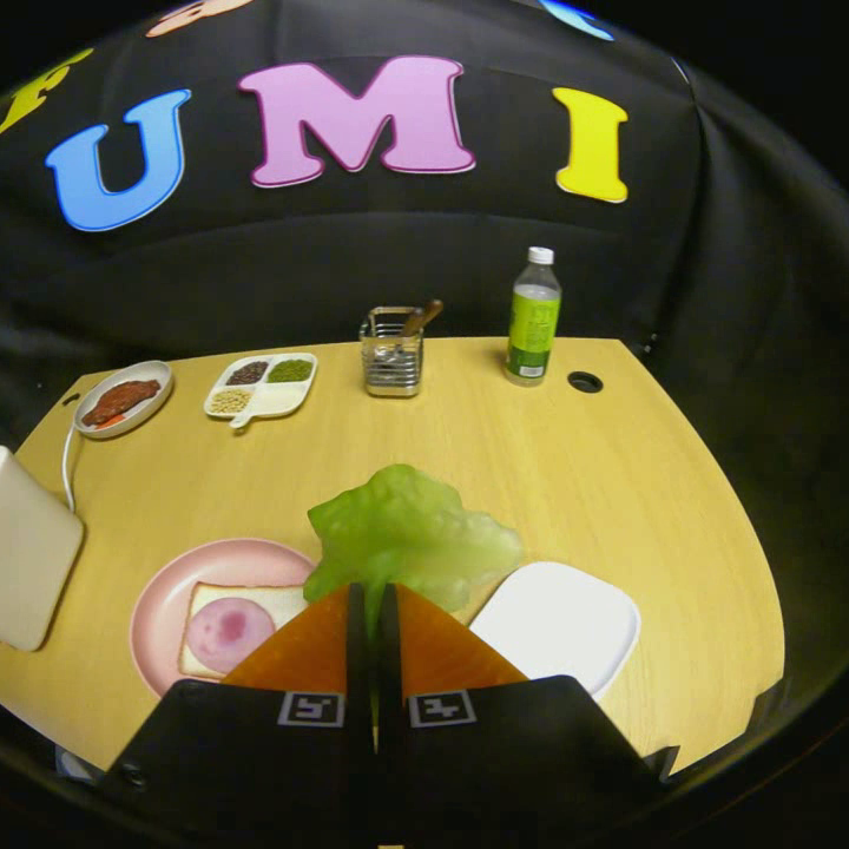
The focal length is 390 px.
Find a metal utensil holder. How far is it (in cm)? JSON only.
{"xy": [392, 350], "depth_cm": 47.6}
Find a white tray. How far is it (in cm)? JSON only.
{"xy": [563, 623], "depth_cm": 25.1}
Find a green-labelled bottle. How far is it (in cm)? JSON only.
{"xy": [532, 318], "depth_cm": 43.7}
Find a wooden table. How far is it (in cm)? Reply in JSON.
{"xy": [616, 472], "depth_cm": 37.8}
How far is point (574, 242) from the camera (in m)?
0.56
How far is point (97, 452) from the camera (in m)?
0.49
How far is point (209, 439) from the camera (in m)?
0.49
